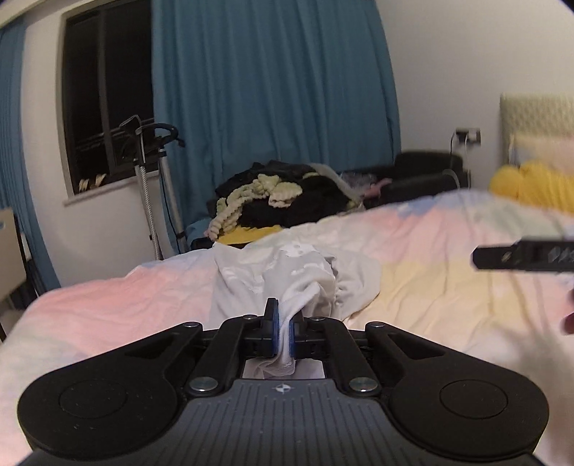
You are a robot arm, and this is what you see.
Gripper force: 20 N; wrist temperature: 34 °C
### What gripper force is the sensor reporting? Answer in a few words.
20 N

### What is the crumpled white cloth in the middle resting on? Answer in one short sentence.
The crumpled white cloth is resting on the bed.

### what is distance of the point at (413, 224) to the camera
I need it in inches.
24.0 in

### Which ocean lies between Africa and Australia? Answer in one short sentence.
The Indian Ocean lies between Africa and Australia.

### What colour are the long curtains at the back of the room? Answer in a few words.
They are blue.

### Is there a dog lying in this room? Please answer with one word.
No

